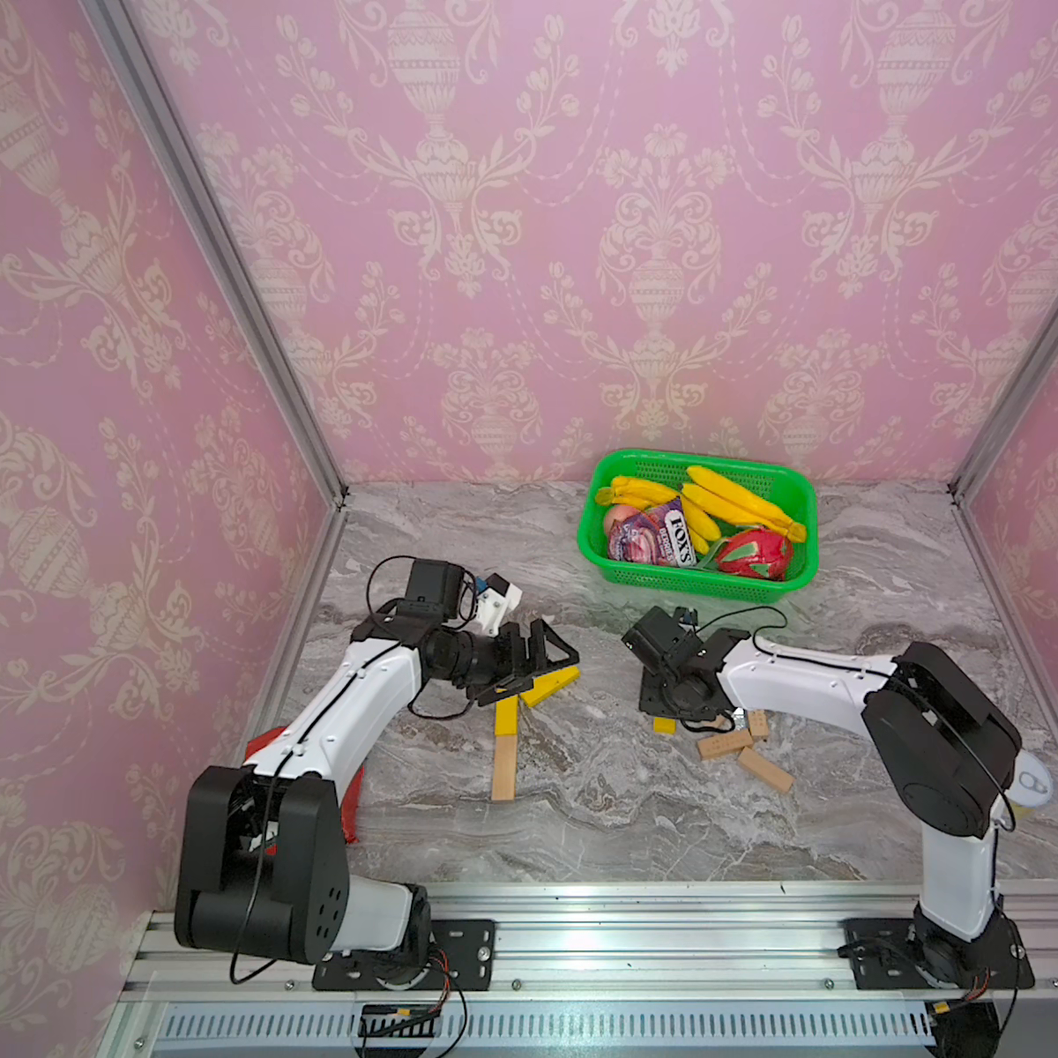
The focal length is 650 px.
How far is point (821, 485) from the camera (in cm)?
124.1
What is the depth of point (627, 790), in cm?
87.9
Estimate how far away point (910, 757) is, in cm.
49.5
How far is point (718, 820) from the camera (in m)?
0.853
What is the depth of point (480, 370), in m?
1.065
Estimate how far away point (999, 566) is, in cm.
116.9
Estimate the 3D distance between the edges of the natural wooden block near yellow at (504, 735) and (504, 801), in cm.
8.6
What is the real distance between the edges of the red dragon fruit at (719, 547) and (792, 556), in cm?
11.4
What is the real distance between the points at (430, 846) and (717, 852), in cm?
36.5
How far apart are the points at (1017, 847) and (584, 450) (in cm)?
87.6
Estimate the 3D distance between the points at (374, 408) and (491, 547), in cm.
31.2
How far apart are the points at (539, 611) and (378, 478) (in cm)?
45.3
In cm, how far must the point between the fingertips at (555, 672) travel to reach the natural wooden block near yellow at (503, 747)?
15.5
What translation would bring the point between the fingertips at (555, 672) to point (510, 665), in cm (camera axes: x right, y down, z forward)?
-4.1, -2.6, -9.7
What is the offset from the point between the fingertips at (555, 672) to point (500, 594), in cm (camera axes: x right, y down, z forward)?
-6.6, -10.1, -2.6
